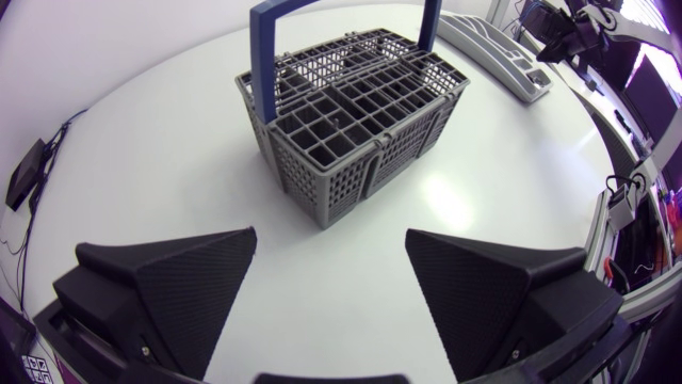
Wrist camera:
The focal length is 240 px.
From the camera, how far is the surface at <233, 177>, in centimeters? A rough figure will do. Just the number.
29
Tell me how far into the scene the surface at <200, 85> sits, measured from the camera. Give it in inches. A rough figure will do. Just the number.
16
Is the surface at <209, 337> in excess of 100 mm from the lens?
No
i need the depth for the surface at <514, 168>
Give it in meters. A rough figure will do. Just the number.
0.32
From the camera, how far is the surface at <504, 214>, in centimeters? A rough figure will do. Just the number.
27
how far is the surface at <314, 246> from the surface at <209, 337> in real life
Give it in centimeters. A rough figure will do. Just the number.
19
